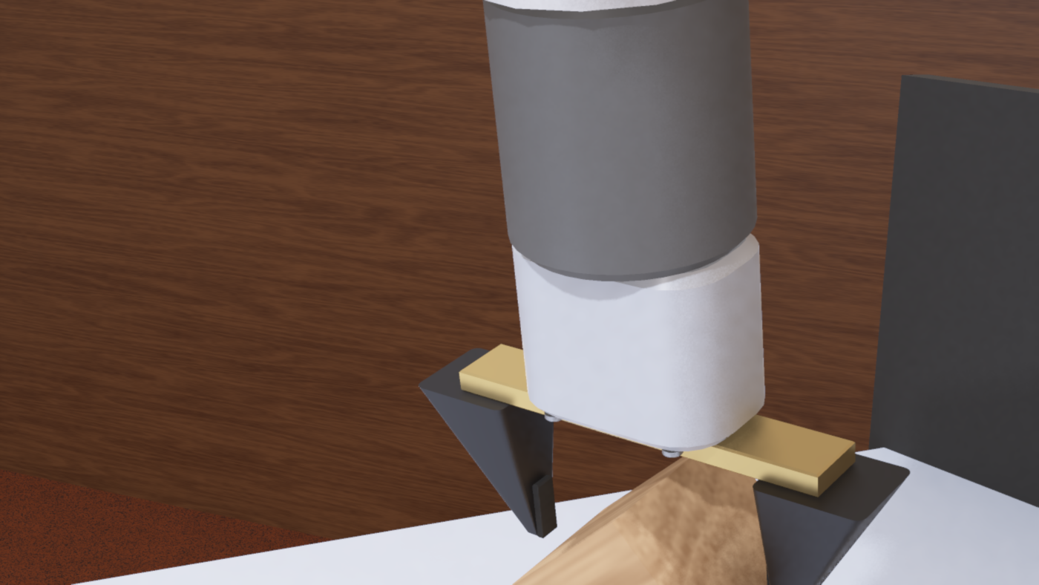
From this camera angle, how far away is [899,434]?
0.952 metres

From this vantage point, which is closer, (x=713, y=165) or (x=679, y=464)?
(x=713, y=165)

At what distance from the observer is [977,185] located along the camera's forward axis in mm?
889

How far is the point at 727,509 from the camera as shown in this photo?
42.3 centimetres

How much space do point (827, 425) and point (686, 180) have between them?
259.1 centimetres

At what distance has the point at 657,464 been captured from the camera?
3.038 metres

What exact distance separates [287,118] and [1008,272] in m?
2.473

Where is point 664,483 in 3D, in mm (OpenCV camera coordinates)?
(35, 46, 416)

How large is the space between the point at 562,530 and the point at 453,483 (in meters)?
2.427

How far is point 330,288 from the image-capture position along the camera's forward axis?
3257 millimetres

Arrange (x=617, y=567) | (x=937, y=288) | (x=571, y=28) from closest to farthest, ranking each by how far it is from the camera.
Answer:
(x=571, y=28) → (x=617, y=567) → (x=937, y=288)

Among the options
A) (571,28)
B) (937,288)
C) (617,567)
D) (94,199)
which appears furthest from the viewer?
(94,199)

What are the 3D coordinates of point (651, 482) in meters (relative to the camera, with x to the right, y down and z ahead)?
(0.034, 0.048, 0.437)

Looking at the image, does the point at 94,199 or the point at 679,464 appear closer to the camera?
the point at 679,464

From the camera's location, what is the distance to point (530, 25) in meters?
0.351

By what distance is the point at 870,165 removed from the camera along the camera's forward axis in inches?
109.73

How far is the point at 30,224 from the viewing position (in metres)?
3.532

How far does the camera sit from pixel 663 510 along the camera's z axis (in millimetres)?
412

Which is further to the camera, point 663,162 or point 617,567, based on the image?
point 617,567

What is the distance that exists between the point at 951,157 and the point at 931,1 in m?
1.887

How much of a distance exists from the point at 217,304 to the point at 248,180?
0.260 meters

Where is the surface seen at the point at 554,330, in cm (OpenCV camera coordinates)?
(0.8, 0.9, 39.6)

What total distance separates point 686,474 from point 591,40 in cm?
12.5
